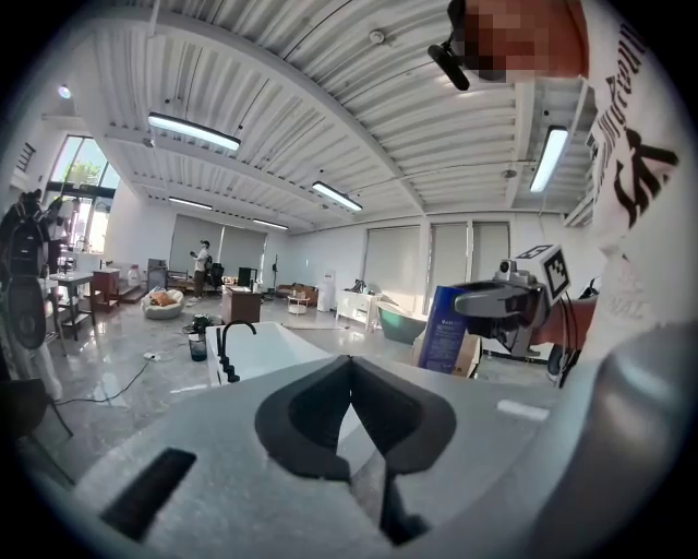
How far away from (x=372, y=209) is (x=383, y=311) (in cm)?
257.2

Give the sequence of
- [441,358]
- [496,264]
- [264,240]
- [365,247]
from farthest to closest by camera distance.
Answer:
1. [264,240]
2. [365,247]
3. [496,264]
4. [441,358]

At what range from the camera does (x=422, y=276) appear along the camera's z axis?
140.82 inches

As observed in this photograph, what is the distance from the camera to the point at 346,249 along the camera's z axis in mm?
4974

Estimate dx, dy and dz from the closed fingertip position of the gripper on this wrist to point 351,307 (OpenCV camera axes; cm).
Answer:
(3.5, 71.2, 400.6)

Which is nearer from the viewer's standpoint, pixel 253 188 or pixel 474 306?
pixel 474 306

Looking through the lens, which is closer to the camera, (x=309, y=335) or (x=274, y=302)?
(x=309, y=335)

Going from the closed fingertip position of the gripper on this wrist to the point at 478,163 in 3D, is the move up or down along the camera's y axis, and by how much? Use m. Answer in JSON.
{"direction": "up", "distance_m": 1.672}

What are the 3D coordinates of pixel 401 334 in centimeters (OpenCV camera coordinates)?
(102.9, 114.5, 309.7)

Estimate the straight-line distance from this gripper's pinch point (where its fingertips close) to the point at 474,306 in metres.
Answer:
0.162

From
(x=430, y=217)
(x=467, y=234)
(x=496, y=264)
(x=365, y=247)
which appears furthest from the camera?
(x=365, y=247)

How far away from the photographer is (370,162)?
223.3cm

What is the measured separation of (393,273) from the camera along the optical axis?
13.561 ft

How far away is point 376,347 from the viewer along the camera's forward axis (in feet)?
9.363

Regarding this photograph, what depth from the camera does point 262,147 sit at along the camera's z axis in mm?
1913

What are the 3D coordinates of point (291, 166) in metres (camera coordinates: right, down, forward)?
(-1.000, -1.902, 2.440)

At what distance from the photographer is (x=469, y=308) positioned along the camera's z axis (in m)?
0.178

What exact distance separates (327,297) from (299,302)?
947 mm

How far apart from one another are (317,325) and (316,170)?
125.00 inches

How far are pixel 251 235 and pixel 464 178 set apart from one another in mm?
6742

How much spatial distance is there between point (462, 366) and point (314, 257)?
5256mm

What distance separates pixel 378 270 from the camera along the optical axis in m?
4.392

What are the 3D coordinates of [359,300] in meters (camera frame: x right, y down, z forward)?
(0.227, 0.577, 3.971)

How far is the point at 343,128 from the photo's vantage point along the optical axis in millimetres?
1398

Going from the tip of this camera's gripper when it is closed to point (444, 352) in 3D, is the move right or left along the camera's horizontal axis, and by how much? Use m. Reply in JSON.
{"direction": "right", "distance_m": 0.124}

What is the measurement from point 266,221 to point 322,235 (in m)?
1.941

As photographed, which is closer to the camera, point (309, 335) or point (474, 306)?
point (474, 306)
